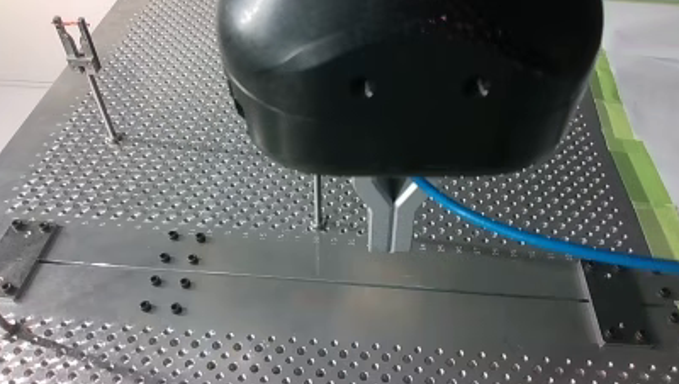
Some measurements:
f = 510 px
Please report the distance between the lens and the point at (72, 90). 75.9 centimetres
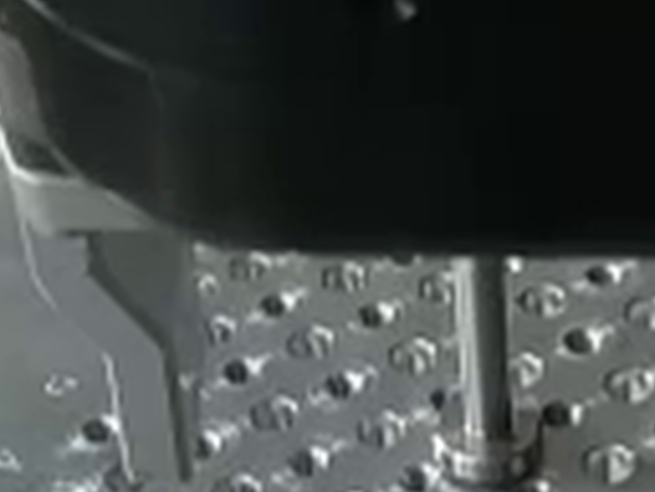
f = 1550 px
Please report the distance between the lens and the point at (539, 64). 8.0 centimetres
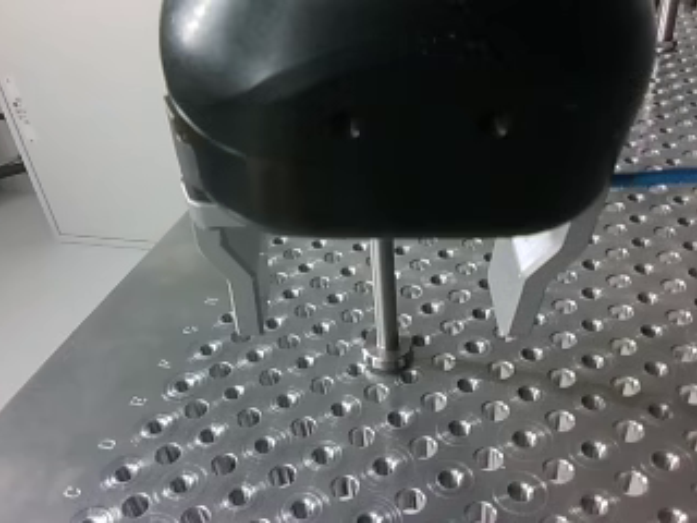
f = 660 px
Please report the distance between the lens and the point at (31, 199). 194.0 centimetres
